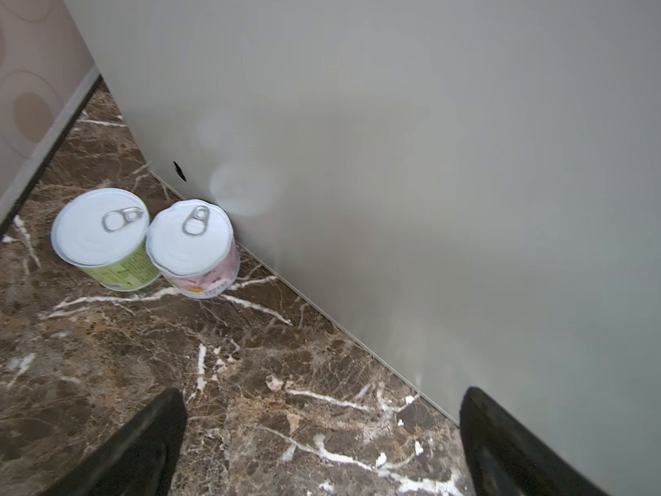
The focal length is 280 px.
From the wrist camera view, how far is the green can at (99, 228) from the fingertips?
0.258 m.
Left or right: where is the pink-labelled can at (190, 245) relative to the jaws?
Left.
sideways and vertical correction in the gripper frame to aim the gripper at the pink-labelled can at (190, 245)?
Left by 0.117 m / down by 0.024 m.
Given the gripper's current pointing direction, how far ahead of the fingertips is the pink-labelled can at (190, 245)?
0.169 m.
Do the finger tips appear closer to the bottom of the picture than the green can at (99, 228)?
Yes.
